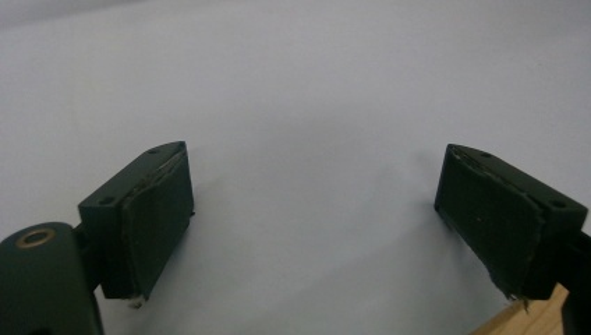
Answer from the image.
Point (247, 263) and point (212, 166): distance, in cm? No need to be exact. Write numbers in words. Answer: four centimetres
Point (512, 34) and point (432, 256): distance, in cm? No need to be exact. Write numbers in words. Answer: fourteen centimetres
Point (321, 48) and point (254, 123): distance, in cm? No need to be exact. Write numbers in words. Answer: six centimetres
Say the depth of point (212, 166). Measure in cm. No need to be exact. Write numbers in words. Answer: eleven centimetres
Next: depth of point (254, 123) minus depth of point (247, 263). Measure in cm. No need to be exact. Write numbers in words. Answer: three centimetres
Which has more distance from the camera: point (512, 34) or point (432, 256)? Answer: point (512, 34)
